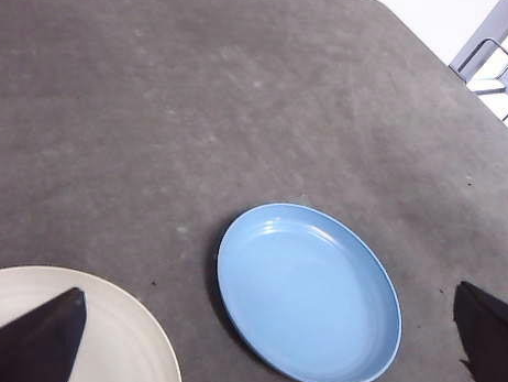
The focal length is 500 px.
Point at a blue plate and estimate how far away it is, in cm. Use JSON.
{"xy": [308, 294], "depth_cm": 49.7}
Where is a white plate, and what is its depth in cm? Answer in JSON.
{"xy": [122, 366], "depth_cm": 38.5}
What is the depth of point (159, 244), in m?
0.471
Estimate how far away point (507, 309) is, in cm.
10.6
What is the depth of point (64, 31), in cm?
61.6
